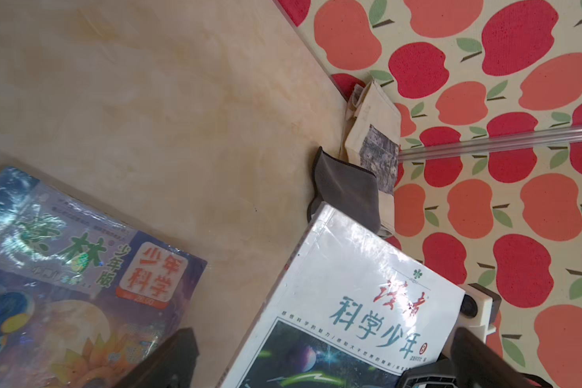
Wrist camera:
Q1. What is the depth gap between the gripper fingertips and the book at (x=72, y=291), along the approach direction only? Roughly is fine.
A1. 10 centimetres

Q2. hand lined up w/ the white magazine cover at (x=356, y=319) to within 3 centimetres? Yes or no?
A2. no

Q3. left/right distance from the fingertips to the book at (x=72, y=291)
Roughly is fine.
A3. 21 centimetres to the left

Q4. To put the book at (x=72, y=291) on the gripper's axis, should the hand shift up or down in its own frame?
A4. down

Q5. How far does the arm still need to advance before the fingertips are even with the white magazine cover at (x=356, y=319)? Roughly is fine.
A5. 6 centimetres

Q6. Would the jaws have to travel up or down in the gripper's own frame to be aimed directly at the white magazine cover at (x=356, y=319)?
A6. down

